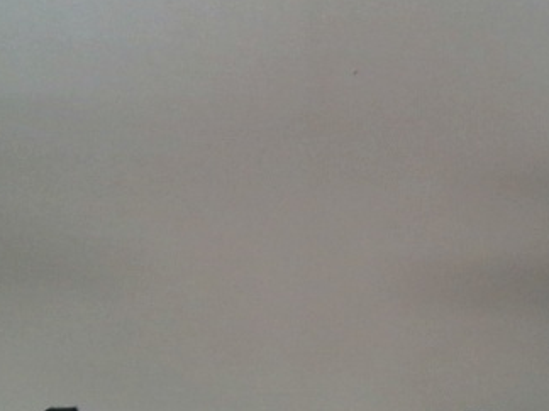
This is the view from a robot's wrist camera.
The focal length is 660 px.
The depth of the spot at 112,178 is 57.3 centimetres.
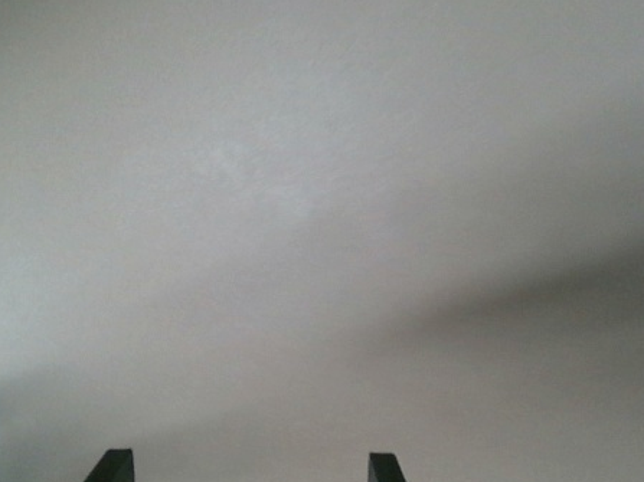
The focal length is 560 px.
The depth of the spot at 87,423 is 40.1 centimetres.
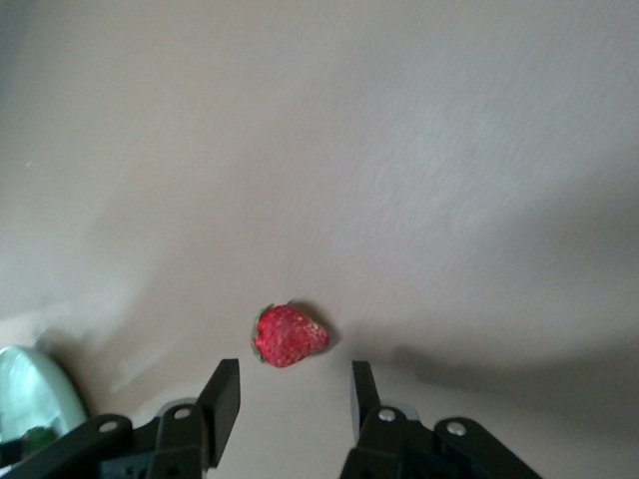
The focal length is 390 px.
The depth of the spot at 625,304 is 13.3 centimetres.
